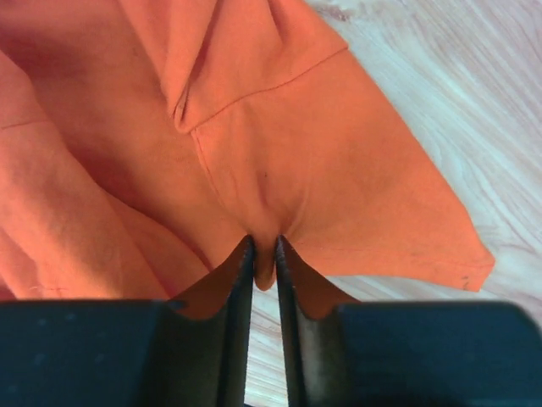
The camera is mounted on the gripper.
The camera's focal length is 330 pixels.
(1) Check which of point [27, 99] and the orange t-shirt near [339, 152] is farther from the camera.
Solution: The orange t-shirt near [339, 152]
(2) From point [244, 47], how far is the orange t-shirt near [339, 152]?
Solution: 5.6 cm
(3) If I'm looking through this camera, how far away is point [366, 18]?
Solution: 13.0 cm
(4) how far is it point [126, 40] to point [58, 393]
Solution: 11.7 cm
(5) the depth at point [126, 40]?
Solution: 11.4 cm
